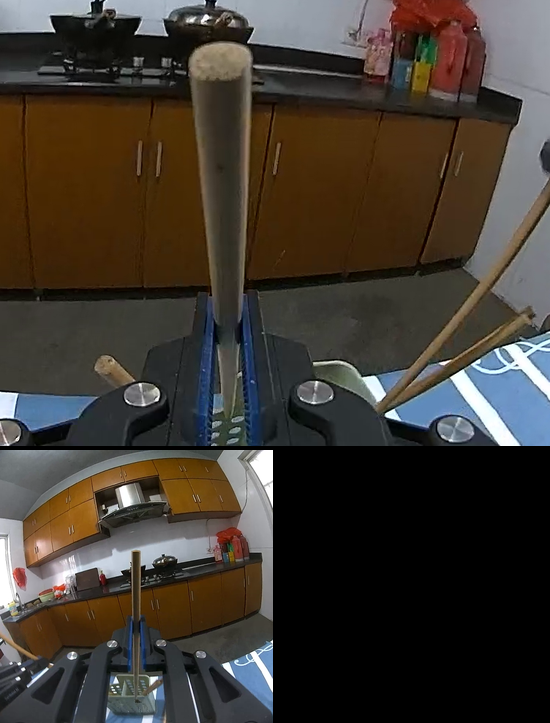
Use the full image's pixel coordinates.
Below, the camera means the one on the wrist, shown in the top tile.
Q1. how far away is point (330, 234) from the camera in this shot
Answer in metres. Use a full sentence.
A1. Relative to the camera, point (330, 234) sits at a depth of 1.713 metres.

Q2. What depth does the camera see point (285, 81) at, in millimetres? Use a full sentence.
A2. Measured from the camera, point (285, 81) is 1563 millimetres away.

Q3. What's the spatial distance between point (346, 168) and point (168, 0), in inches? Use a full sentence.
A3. A straight line from point (346, 168) to point (168, 0) would be 38.2 inches long.

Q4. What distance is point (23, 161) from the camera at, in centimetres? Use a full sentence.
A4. Point (23, 161) lies at roughly 117.2 centimetres from the camera.

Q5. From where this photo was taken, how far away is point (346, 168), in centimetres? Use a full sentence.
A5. Seen from the camera, point (346, 168) lies at a depth of 159.8 centimetres.

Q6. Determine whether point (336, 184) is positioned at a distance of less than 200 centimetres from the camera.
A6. yes

